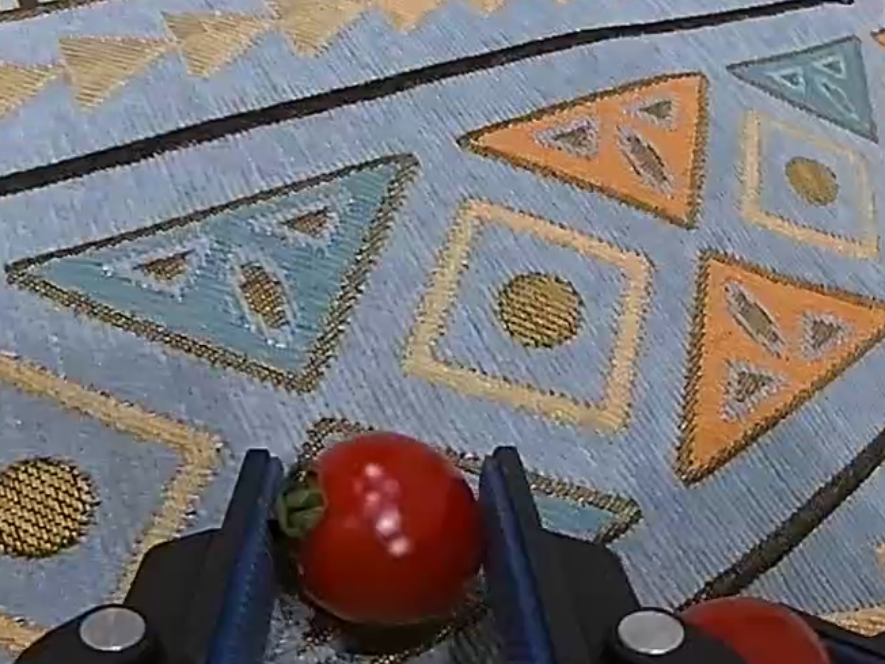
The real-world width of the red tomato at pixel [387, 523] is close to 2.5 centimeters.
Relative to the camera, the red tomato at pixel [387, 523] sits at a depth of 10.7 centimeters.
